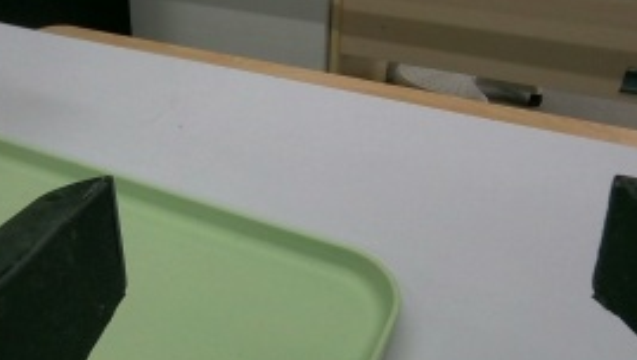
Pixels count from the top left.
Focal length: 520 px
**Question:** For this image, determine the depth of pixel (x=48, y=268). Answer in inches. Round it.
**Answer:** The estimated depth of pixel (x=48, y=268) from the camera is 3 inches.

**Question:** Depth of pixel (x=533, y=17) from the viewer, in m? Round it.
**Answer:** The camera is separated from pixel (x=533, y=17) by 1.25 meters.

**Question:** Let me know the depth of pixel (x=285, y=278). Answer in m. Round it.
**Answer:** In camera coordinates, pixel (x=285, y=278) has a depth of 0.24 meters.

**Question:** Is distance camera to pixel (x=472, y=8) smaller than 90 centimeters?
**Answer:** no

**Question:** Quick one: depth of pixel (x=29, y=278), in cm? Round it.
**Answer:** From the viewpoint of this photo, pixel (x=29, y=278) is 6 centimeters away.

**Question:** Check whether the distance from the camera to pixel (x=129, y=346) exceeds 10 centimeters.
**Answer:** yes

